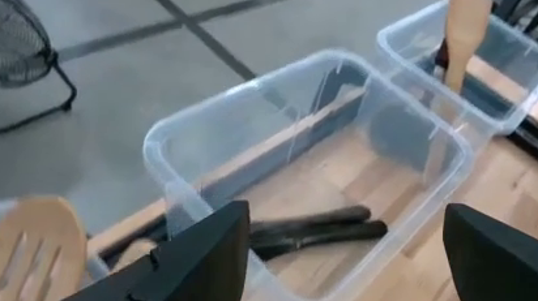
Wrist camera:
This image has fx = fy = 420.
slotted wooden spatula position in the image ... (20, 250)
